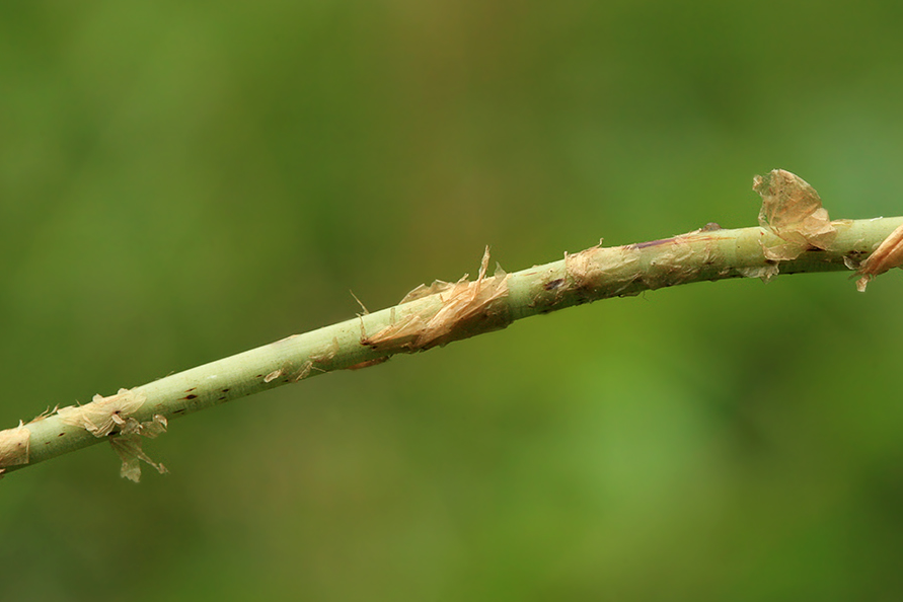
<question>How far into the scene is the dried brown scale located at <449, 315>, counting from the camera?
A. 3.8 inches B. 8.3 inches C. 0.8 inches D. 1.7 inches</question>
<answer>A.</answer>
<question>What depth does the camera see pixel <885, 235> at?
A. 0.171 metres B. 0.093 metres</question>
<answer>B.</answer>
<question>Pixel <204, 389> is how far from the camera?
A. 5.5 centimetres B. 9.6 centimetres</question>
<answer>B.</answer>
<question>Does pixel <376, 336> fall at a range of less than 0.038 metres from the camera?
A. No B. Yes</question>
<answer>A.</answer>
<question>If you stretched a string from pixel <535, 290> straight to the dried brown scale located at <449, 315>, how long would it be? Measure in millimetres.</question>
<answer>7 millimetres</answer>
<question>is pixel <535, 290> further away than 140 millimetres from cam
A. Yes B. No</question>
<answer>B.</answer>
